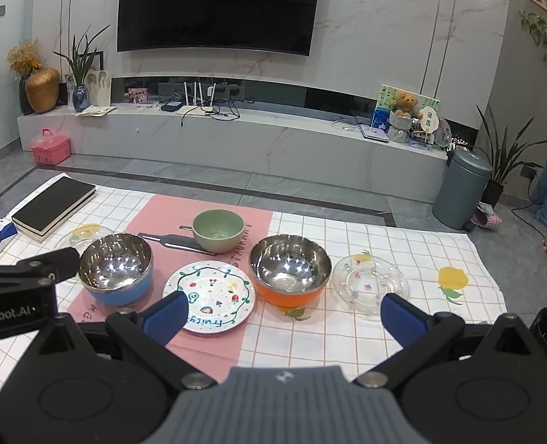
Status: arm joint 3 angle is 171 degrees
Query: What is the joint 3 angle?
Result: The joint 3 angle is 171 degrees.
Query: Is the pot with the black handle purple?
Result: No, the pot with the black handle is green.
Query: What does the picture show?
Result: A robot gripper faces a table with pots and plates on it, with a long low cabinet and a wall-mounted screen behind.
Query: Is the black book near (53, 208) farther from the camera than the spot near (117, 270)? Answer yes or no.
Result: yes
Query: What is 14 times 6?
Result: 14 times 6 is 84.
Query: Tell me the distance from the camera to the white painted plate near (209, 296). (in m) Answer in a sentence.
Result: Judging by eye, the white painted plate near (209, 296) is 0.45m from the camera.
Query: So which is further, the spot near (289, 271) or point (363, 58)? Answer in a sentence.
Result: Comparing point (363, 58) and the spot near (289, 271), the more distant object is point (363, 58).
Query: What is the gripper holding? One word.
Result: Nothing
